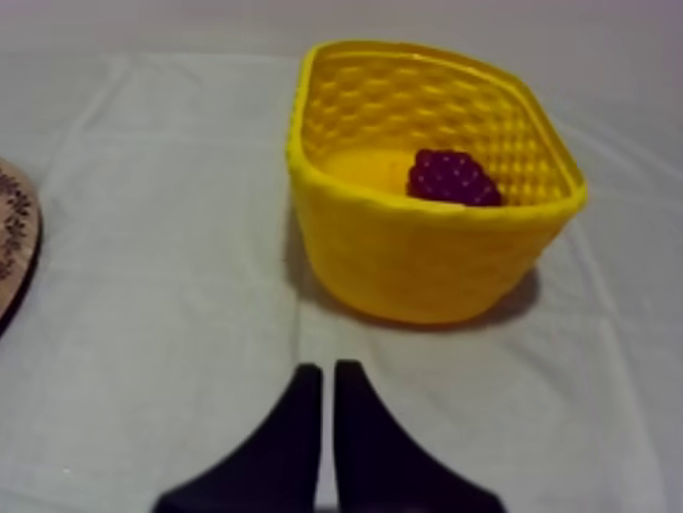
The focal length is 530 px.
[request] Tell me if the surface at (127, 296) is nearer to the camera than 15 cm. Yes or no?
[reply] No
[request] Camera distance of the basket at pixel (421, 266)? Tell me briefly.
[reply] Around 29.0 cm.
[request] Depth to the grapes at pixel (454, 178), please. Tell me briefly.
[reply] Roughly 38.2 cm.
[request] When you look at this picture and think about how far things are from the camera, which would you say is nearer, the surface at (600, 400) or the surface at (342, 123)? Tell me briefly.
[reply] The nearer one is the surface at (600, 400).
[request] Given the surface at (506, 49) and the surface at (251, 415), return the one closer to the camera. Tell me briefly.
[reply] The closer one is the surface at (251, 415).
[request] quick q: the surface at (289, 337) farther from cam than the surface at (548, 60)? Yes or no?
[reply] No
